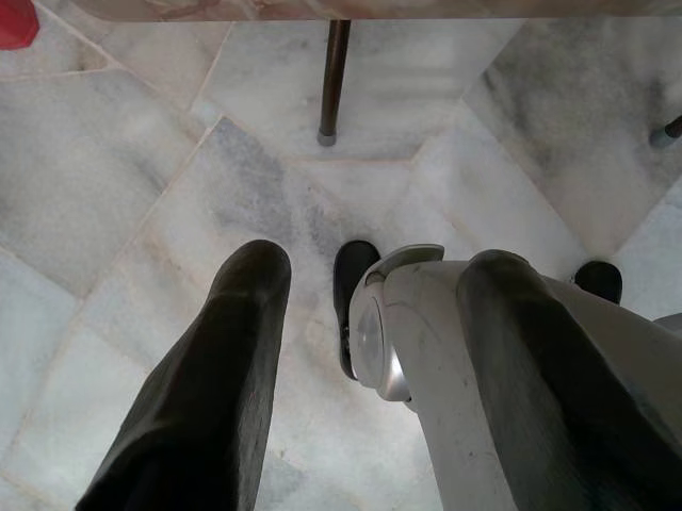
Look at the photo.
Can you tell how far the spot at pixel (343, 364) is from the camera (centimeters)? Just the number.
62.1
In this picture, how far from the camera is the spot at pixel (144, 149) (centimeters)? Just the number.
60.3
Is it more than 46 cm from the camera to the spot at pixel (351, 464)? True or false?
True
